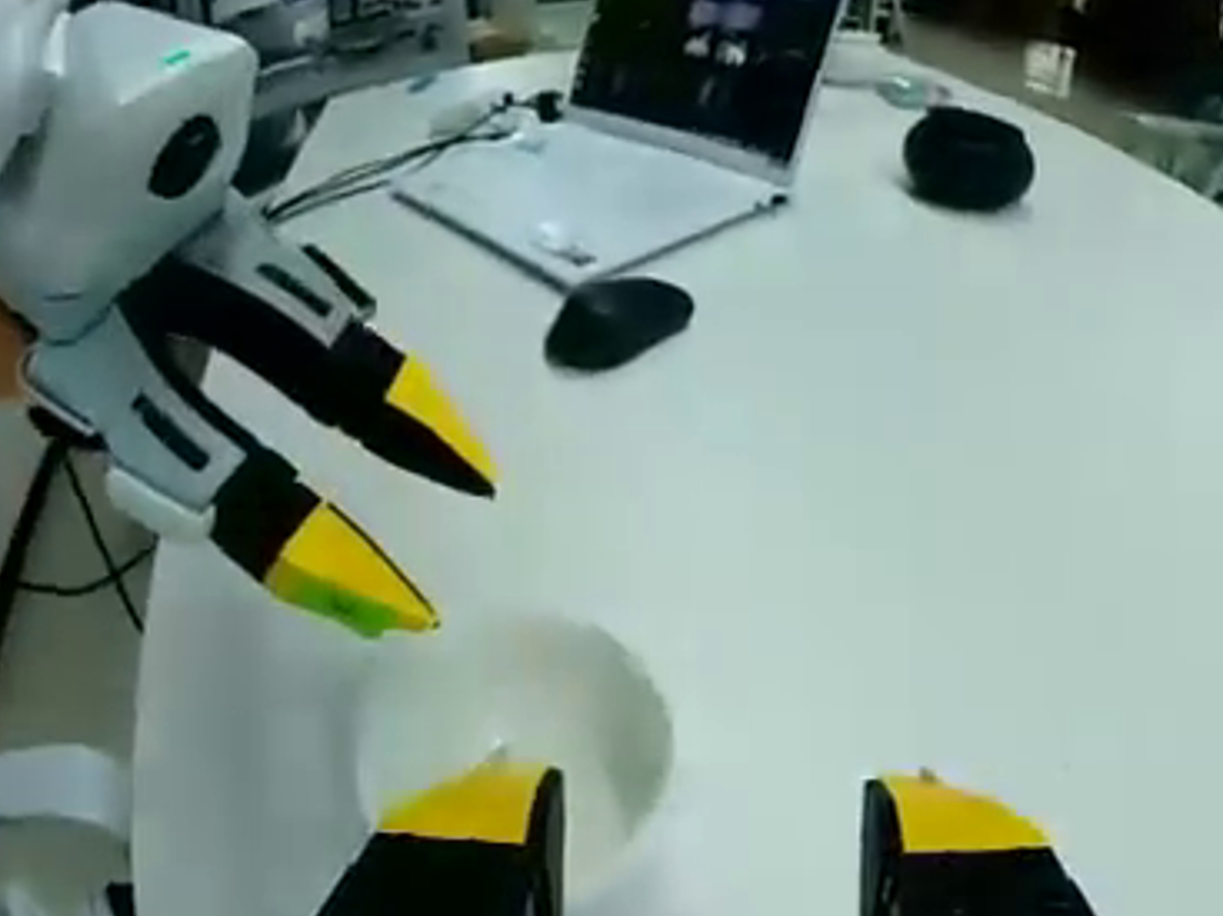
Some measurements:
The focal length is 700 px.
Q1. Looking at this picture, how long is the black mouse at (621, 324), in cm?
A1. Approx. 8.6cm.

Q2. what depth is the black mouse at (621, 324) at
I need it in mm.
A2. Approx. 426mm.

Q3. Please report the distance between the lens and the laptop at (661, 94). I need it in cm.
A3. Approx. 67.5cm.

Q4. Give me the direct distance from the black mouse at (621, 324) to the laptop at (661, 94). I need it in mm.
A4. Approx. 387mm.

